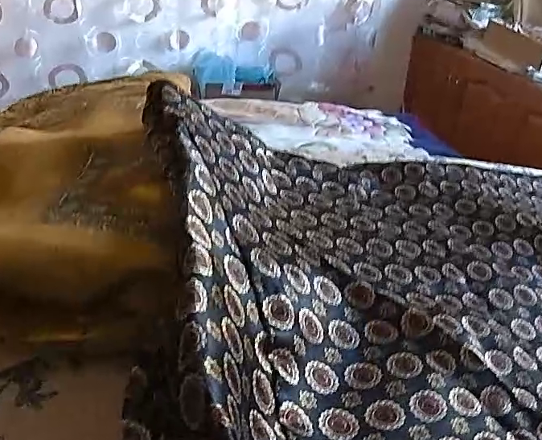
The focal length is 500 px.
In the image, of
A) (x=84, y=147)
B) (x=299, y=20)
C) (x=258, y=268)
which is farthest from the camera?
(x=299, y=20)

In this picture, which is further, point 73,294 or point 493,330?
point 493,330

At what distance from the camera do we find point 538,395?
0.202m

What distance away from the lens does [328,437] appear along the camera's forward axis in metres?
0.172

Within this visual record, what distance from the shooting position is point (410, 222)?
31.2cm

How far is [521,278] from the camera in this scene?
285 mm

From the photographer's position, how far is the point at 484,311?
250 mm

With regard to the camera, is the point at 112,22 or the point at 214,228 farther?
the point at 112,22

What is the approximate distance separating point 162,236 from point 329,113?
4.402 feet

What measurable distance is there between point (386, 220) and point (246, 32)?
6.251 ft

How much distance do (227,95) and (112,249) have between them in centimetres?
179.1

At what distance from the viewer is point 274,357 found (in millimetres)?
187

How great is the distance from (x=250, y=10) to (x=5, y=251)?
6.669ft

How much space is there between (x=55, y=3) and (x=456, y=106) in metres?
1.686

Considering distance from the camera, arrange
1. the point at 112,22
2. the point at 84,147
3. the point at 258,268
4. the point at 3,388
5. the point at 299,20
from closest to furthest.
1. the point at 3,388
2. the point at 258,268
3. the point at 84,147
4. the point at 112,22
5. the point at 299,20

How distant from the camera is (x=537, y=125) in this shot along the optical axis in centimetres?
158.9

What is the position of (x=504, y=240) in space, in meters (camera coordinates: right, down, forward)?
(0.161, 0.007, 0.314)

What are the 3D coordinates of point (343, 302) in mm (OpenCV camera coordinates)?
(35, 39, 234)

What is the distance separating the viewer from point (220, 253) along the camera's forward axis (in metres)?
0.191

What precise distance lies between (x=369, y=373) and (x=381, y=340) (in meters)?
0.021

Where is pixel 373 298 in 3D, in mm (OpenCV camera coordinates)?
(50, 37, 236)

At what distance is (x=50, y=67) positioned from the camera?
1.816 metres

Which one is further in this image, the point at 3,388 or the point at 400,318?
the point at 400,318
